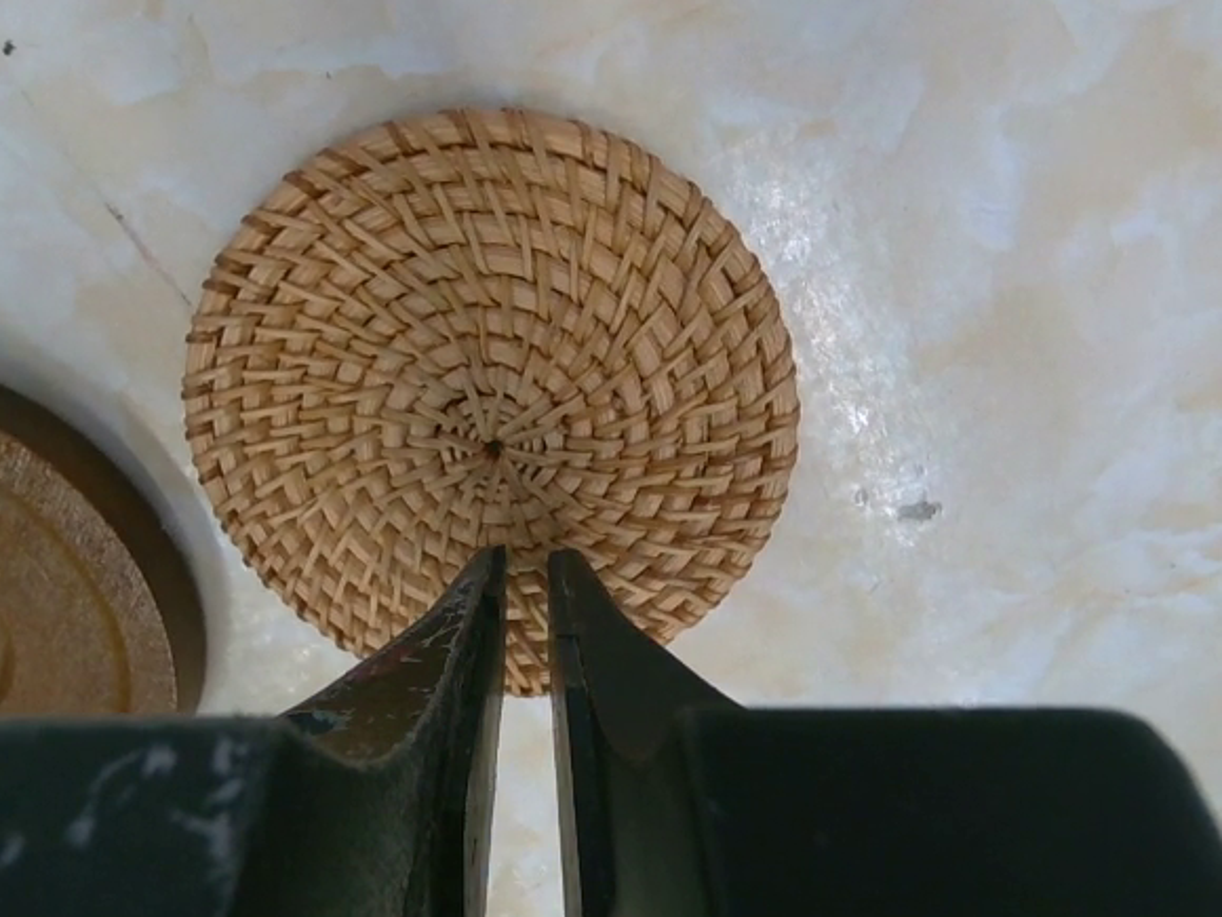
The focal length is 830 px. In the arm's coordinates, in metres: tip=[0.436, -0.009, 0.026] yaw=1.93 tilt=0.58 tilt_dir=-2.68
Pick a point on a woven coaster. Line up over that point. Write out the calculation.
Woven coaster: pixel (485, 327)
Going straight down, the gripper lands at: (527, 556)
Error right in the image ≈ -0.008 m
Error up in the image ≈ 0.042 m
Image right, in the arm's axes = (cos(yaw), sin(yaw)) = (cos(1.93), sin(1.93)) = (-0.352, 0.936)
Image up, in the arm's axes = (-sin(yaw), cos(yaw)) = (-0.936, -0.352)
Move = error right × image right + error up × image up = -0.008 × (-0.352, 0.936) + 0.042 × (-0.936, -0.352) = (-0.036, -0.022) m
New position = tip + move = (0.436, -0.009) + (-0.036, -0.022) = (0.400, -0.031) m
Distance to move = √((-0.036)² + (-0.022)²) = 0.042 m
Already lined up (within 0.02 m)? 0.042 ≥ 0.02, so no
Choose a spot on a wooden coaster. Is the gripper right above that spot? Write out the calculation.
Wooden coaster: pixel (34, 591)
Going straight down, the gripper lands at: (527, 556)
Error right in the image ≈ -0.093 m
Error up in the image ≈ -0.008 m
Image right, in the arm's axes = (cos(yaw), sin(yaw)) = (cos(1.93), sin(1.93)) = (-0.352, 0.936)
Image up, in the arm's axes = (-sin(yaw), cos(yaw)) = (-0.936, -0.352)
Move = error right × image right + error up × image up = -0.093 × (-0.352, 0.936) + (-0.008) × (-0.936, -0.352) = (0.040, -0.084) m
New position = tip + move = (0.436, -0.009) + (0.040, -0.084) = (0.476, -0.093) m
Distance to move = √(0.040² + (-0.084)²) = 0.093 m
Lined up (within 0.02 m)? 0.093 ≥ 0.02, so no
